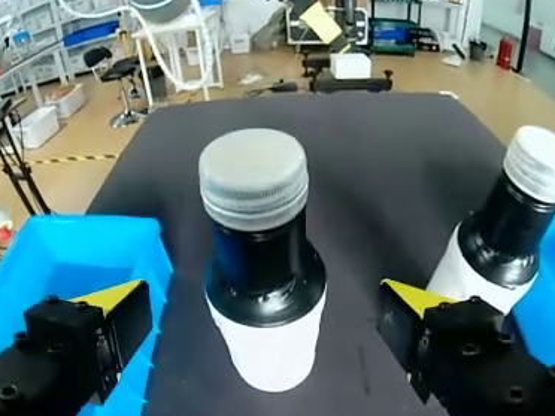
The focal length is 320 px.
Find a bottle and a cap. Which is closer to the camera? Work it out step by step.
Bottle: pixel (490, 263), depth ≈ 13.4 cm
Cap: pixel (254, 170), depth ≈ 10.5 cm
Depths: 10.5 < 13.4
Closer to the camera: cap
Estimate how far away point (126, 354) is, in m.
0.081
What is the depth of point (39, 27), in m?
3.288
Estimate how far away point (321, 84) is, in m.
2.371
